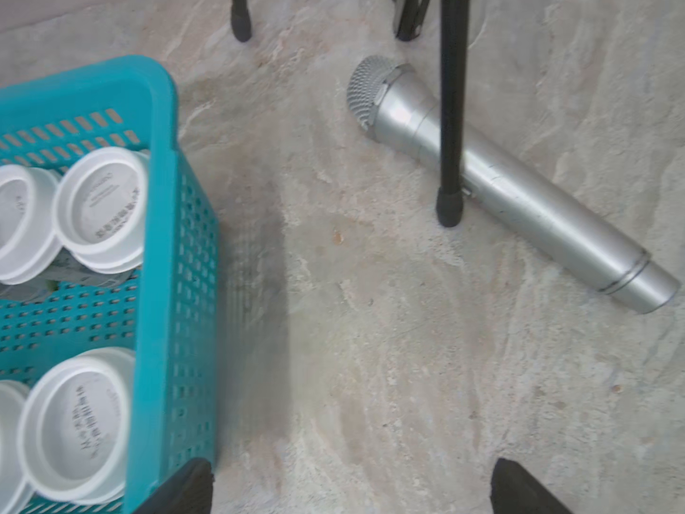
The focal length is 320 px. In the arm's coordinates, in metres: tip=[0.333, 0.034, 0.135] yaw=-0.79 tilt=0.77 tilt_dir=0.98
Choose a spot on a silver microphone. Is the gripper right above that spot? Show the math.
Silver microphone: at (501, 186)
Going straight down, the gripper lands at: (388, 427)
Gap right in the picture ≈ 0.076 m
Gap up in the picture ≈ 0.135 m
Picture right, in the arm's axes = (cos(yaw), sin(yaw)) = (cos(-0.79), sin(-0.79)) = (0.704, -0.710)
Picture up, in the arm's axes = (-sin(yaw), cos(yaw)) = (0.710, 0.704)
Move = gap right × picture right + gap up × picture up = 0.076 × (0.704, -0.710) + 0.135 × (0.710, 0.704) = (0.149, 0.041) m
Target = tip + move = (0.333, 0.034) + (0.149, 0.041) = (0.482, 0.075) m
Distance to move = √(0.149² + 0.041²) = 0.155 m
Lined up (within 0.02 m)? 0.155 ≥ 0.02, so no
